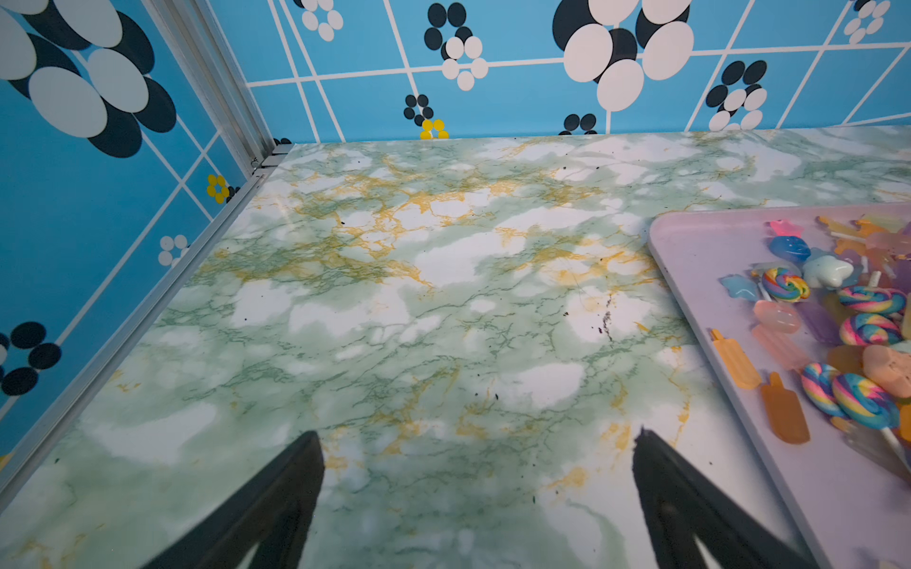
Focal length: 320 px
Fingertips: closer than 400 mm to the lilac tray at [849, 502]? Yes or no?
Yes
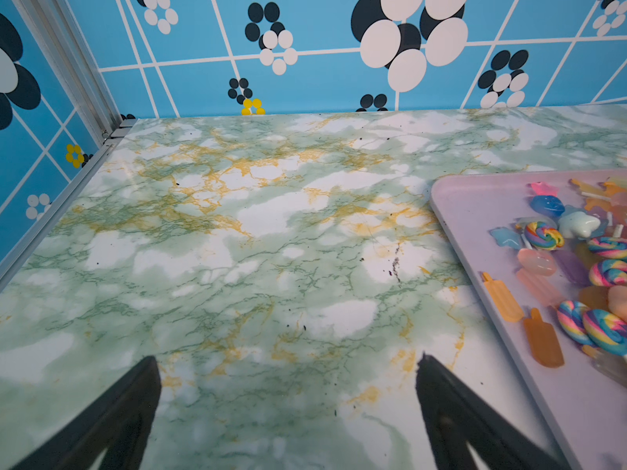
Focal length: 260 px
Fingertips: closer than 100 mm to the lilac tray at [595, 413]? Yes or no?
No
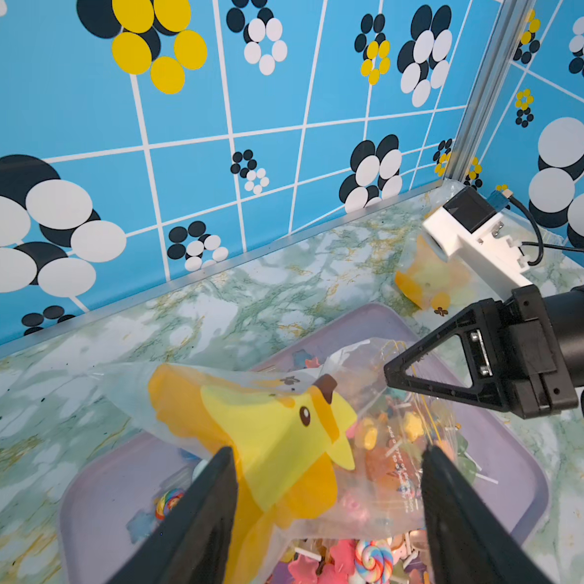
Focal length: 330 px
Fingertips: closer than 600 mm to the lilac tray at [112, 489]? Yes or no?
Yes
